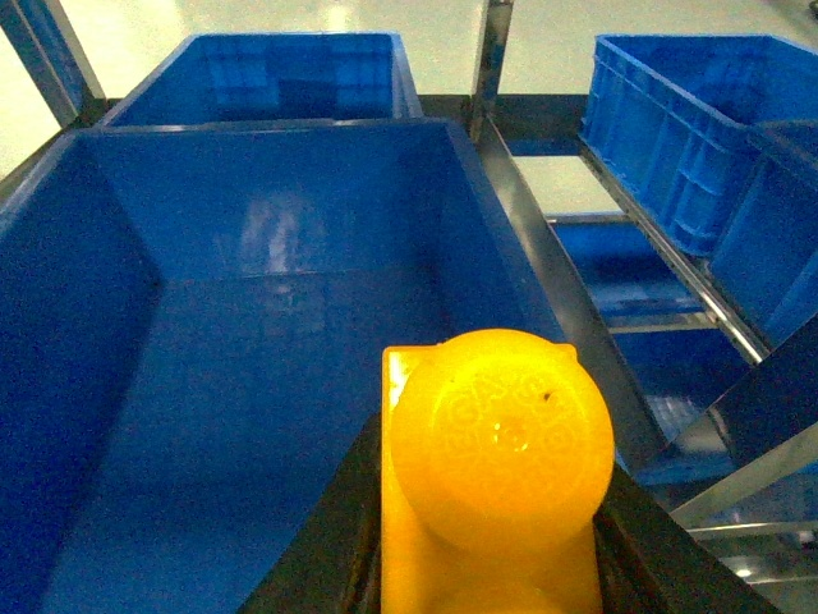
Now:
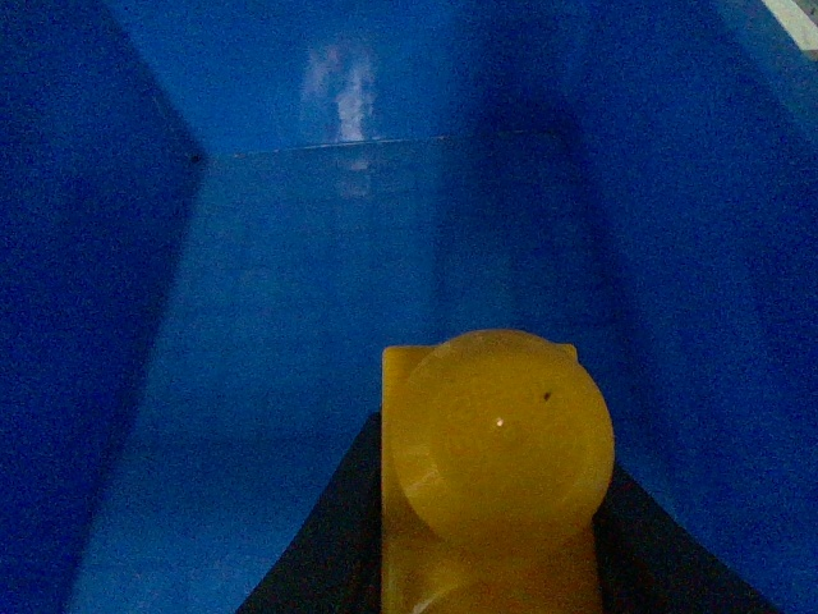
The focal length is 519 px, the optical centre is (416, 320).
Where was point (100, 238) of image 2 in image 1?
[86, 335]
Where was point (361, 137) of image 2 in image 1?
[285, 269]
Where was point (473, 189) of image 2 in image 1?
[368, 306]
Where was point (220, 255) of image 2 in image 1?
[172, 352]
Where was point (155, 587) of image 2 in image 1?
[112, 597]
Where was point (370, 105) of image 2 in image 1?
[293, 247]
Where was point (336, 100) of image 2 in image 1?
[268, 243]
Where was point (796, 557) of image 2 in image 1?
hidden
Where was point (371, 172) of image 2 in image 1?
[292, 294]
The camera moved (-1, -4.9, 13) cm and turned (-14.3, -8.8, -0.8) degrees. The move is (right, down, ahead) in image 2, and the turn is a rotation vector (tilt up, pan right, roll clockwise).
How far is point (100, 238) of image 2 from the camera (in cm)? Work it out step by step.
In image 1: (86, 335)
Lens distortion: small
Corrected for the turn = (86, 335) rotated by (14.3, 8.8, 0.8) degrees = (183, 204)
Shift in x = 183 - 100 = 83 px
Pixels from centre = 183 - 416 = -233 px
Depth = (focal length * move right - pixels from centre * move ahead) / shift = (519 * (-1) - (-233) * 13) / 83 = (-519 - (-3029)) / 83 = 2510 / 83 = 30.2 cm
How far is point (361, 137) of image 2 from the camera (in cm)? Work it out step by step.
In image 1: (285, 269)
Lens distortion: small
Corrected for the turn = (285, 269) rotated by (14.3, 8.8, 0.8) degrees = (364, 134)
Shift in x = 364 - 361 = 3 px, too small to triangulate
Estimated depth: about 41.3 cm
